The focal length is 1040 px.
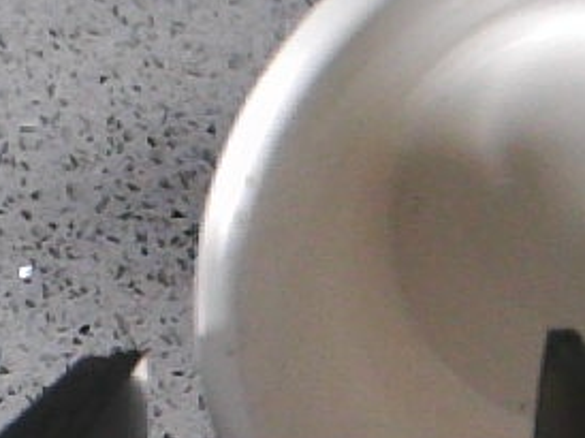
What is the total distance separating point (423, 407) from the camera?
183 mm

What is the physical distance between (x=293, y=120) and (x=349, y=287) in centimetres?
5.5

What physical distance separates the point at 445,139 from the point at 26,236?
0.284 ft

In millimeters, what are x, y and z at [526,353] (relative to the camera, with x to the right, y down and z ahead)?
(43, 24, 190)

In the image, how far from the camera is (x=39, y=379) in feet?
0.709

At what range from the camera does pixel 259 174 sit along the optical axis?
0.133 meters

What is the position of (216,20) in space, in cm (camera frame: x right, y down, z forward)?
(-1.5, -3.8, 20.0)

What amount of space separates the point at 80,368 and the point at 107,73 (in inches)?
4.14

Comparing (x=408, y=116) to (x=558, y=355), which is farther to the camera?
(x=408, y=116)

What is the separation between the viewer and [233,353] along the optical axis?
136 millimetres

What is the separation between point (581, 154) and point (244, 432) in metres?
0.085

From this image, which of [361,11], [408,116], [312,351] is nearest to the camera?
[361,11]

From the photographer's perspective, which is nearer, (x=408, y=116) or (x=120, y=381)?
(x=120, y=381)

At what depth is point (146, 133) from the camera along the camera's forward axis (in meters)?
0.206

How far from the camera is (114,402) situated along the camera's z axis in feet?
0.346

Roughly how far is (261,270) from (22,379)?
93 millimetres

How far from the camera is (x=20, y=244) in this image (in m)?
0.214

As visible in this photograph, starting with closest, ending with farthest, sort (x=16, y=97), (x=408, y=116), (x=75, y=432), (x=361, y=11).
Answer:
(x=75, y=432)
(x=361, y=11)
(x=408, y=116)
(x=16, y=97)

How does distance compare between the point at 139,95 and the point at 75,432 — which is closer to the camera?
the point at 75,432

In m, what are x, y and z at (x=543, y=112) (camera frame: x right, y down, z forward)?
(0.045, -0.019, 0.186)

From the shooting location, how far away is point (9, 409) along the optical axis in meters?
0.218

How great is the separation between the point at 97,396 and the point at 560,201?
0.108 m

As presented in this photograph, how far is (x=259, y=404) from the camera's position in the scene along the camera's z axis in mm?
140
